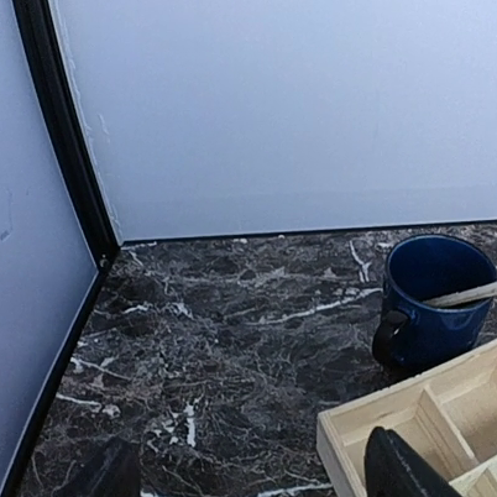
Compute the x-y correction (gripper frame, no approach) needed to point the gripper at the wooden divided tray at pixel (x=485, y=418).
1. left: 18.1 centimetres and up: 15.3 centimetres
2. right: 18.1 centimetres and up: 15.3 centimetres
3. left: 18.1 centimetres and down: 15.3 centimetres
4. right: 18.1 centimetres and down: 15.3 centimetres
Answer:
4
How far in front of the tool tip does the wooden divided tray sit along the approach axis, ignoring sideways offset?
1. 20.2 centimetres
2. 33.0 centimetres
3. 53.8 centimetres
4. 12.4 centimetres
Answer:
4
